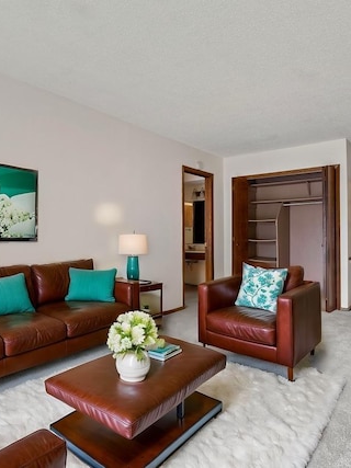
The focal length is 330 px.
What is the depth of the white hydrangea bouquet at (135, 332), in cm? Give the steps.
Opposite edges: (106, 341), (164, 341)
Physical size ≈ 30.2 cm
Apparent size = 164 - 106 = 58 px
Distance from the camera = focal length * physical size / apparent size = 330 * 30.2 / 58 = 171.8 cm
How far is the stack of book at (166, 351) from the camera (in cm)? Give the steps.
Opposite edges: (150, 357), (180, 346)
Physical size ≈ 20.1 cm
Apparent size = sqrt((180 - 150)^2 + (357 - 346)^2) = 32 px
Distance from the camera = focal length * physical size / apparent size = 330 * 20.1 / 32 = 207.3 cm
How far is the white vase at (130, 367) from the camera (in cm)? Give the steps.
Opposite edges: (115, 366), (150, 366)
Physical size ≈ 18.6 cm
Apparent size = 150 - 115 = 35 px
Distance from the camera = focal length * physical size / apparent size = 330 * 18.6 / 35 = 175.4 cm
